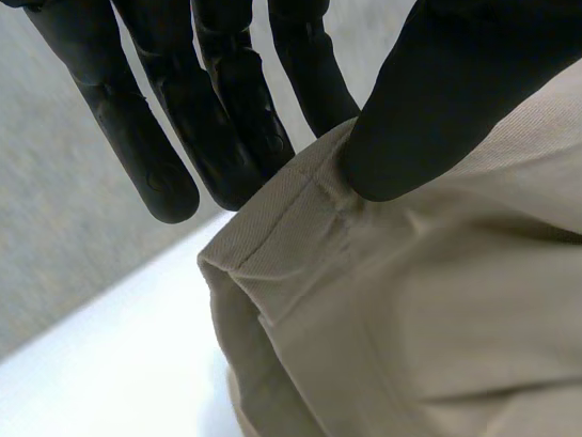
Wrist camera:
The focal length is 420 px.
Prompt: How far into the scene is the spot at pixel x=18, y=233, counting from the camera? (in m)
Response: 0.560

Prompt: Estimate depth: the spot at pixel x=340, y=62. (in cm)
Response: 75.1

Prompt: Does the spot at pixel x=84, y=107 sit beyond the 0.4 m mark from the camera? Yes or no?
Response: yes

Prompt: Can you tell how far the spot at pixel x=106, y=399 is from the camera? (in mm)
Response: 445

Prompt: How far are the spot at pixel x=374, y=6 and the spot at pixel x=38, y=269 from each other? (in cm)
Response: 71.0

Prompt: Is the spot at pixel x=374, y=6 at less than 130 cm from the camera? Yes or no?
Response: yes

